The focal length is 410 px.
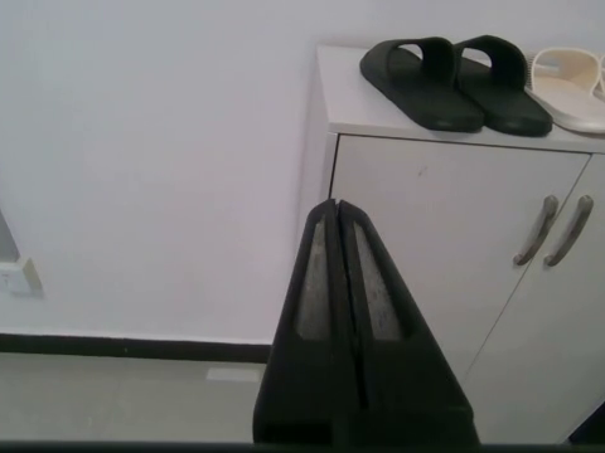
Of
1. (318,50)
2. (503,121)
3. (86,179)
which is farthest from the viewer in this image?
(86,179)

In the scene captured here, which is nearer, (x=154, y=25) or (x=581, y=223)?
(x=581, y=223)

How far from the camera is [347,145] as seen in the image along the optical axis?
0.38 metres

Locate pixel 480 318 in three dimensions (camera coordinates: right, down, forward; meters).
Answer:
(0.241, 0.125, 0.552)

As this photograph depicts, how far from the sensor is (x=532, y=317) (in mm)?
555

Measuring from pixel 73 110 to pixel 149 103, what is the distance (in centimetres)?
12.2

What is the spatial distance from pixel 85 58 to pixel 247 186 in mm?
317

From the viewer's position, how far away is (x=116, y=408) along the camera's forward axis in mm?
922

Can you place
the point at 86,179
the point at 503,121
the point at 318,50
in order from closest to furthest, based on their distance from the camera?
the point at 503,121 < the point at 318,50 < the point at 86,179

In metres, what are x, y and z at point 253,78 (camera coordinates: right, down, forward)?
(-0.075, -0.229, 0.639)

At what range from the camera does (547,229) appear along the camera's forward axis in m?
0.45

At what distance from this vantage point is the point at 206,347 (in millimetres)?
996

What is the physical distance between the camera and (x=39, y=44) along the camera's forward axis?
599 mm

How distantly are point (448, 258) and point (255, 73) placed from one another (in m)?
0.40

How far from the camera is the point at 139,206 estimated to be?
2.506 ft

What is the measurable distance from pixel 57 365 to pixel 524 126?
3.536 ft

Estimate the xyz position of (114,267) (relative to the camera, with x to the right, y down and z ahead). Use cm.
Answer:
(-39.0, 8.5, 84.8)

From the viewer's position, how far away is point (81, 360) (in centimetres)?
98.8

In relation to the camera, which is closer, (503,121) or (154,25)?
(503,121)

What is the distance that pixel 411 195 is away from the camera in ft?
1.37

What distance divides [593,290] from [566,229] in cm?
12.9

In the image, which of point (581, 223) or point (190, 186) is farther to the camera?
point (190, 186)

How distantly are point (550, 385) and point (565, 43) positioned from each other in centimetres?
54.5
